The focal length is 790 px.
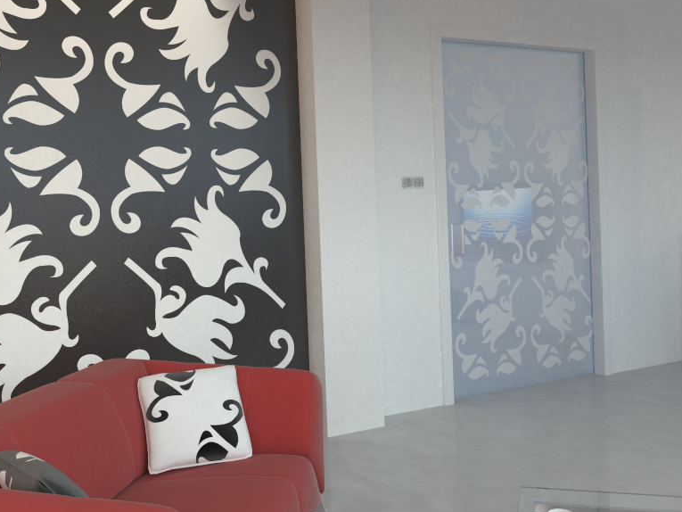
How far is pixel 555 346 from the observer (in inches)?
236

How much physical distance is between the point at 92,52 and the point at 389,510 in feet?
9.05

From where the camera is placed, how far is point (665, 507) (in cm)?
275

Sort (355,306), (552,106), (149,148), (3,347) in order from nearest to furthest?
1. (3,347)
2. (149,148)
3. (355,306)
4. (552,106)

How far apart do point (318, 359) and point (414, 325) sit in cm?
81

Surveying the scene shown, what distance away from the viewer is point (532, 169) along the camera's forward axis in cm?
585

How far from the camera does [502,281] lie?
18.8ft

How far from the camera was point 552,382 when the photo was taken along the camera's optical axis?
5.95 metres

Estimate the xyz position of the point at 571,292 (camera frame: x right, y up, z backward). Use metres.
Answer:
(1.74, -0.27, -6.07)

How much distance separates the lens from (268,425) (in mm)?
3191

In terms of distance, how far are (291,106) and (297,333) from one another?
4.50 ft

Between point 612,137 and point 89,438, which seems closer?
point 89,438

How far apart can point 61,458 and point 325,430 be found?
2.38 meters

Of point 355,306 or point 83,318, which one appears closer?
point 83,318

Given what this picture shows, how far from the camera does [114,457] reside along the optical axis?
281cm

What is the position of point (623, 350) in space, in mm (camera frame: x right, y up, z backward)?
(2192, -727, -6243)

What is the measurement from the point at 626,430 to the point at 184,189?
289 centimetres

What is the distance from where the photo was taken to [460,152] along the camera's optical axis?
18.1ft

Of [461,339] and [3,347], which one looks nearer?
[3,347]

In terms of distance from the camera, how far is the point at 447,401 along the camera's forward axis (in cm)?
538

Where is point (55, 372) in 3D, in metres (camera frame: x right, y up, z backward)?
(-1.49, -0.61, -4.11)

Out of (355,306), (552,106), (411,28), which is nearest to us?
(355,306)

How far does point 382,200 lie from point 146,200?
60.9 inches
